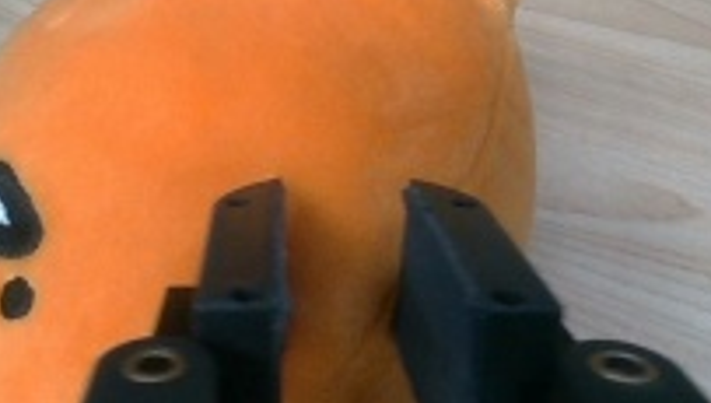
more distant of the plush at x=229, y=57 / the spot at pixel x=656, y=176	spot at pixel x=656, y=176
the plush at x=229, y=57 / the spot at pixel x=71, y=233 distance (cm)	3.6
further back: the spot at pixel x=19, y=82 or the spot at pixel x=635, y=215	spot at pixel x=635, y=215
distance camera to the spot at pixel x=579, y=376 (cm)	7.2
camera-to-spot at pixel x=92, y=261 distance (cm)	10.1
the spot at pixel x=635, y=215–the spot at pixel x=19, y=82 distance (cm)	15.3
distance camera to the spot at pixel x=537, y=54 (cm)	23.4
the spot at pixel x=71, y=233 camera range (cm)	10.4
